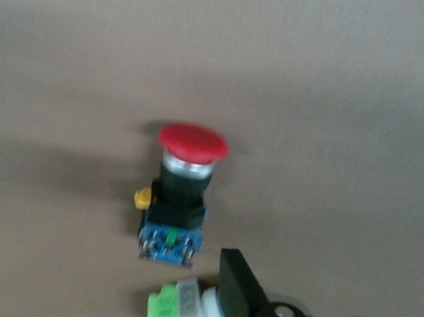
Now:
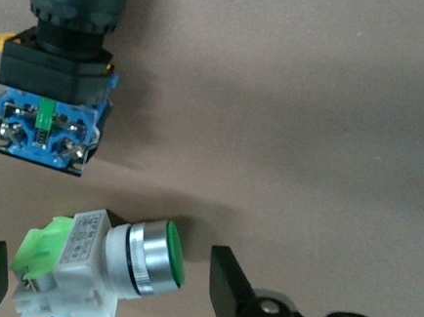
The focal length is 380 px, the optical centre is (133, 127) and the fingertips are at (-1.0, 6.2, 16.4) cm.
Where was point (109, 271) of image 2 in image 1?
out of view
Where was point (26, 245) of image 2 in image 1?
[151, 305]
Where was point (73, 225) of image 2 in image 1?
[179, 290]
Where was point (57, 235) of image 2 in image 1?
[170, 297]
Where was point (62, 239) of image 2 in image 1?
[174, 300]
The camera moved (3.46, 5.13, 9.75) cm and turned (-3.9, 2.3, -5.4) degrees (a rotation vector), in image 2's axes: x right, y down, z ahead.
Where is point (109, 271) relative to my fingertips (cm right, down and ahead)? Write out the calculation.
Same point in image 1: out of view, so can't triangulate
Depth by eye ≈ 13.4 cm
Right of the camera = (x − centre x) × depth / focal length = (109 − 133) × 13.4 / 380 = -0.8 cm
Down from the camera = (y − centre y) × depth / focal length = (271 − 127) × 13.4 / 380 = 5.1 cm
From the fingertips = (right, down, depth) − fingertips = (-0.8, 5.1, 13.4) − (-1.0, 6.2, 16.4) = (0.2, -1.1, -3.0) cm
Between the fingers? maybe
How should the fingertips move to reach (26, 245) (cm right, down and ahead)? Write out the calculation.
Same point in image 1: (151, 305)
Lens distortion: small
Corrected for the turn = (151, 305) rotated by (3.9, -2.3, 5.4) degrees = (120, 275)
Shift in x = 120 − 26 = 94 px
Pixels from centre = 120 − 133 = -13 px
Depth = (focal length × move right − pixels from centre × move ahead) / shift = (380 × 3.46 − (-13) × 9.75) / 94 = (1314.8 − (-126.75)) / 94 = 1441.55 / 94 = 15.3 cm
Right of the camera = (x − centre x) × depth / focal length = (26 − 133) × 15.3 / 380 = -4.3 cm
Down from the camera = (y − centre y) × depth / focal length = (245 − 127) × 15.3 / 380 = 4.8 cm
From the fingertips = (right, down, depth) − fingertips = (-4.3, 4.8, 15.3) − (-1.0, 6.2, 16.4) = (-3.3, -1.4, -1.1) cm
Between the fingers? maybe
